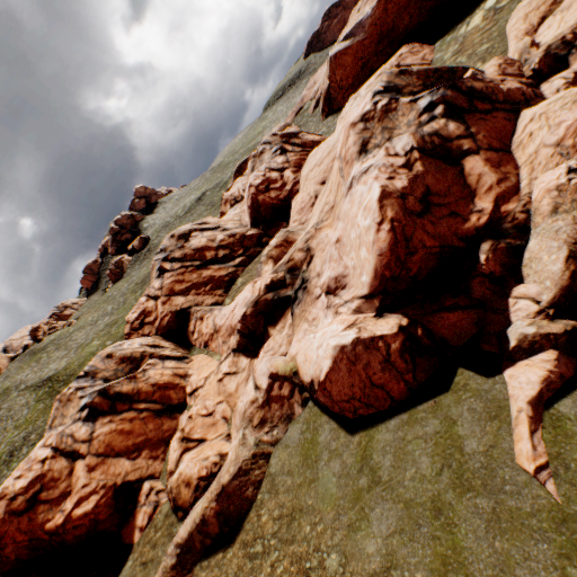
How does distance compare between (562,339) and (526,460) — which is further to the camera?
(562,339)

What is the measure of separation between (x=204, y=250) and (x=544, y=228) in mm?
30176

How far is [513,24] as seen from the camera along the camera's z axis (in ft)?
74.4

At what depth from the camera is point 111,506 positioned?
2078 centimetres

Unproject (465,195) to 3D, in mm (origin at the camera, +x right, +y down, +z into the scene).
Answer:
(7258, -3785, 14376)

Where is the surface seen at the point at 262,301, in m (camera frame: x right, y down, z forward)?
(-1.63, 0.84, 22.98)

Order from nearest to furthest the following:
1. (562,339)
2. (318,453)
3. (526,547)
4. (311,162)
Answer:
(526,547) < (562,339) < (318,453) < (311,162)

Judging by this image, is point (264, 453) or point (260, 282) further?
point (260, 282)

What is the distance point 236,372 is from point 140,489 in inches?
340

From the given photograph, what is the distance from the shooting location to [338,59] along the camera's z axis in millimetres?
44680

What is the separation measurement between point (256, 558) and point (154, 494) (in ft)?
31.6

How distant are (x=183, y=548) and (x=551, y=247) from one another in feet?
63.2

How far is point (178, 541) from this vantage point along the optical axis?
16515mm

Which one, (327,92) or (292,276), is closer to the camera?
(292,276)

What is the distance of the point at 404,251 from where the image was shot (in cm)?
1359

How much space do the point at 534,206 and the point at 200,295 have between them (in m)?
28.1

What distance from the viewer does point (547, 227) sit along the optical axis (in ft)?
38.0

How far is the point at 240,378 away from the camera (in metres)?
22.7

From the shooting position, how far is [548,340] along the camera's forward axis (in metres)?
10.3

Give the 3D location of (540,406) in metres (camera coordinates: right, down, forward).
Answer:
(7.25, 3.39, 9.84)

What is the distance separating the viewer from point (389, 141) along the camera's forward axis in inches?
685

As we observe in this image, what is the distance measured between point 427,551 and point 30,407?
5655cm

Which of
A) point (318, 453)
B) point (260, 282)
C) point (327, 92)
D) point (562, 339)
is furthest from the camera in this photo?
point (327, 92)
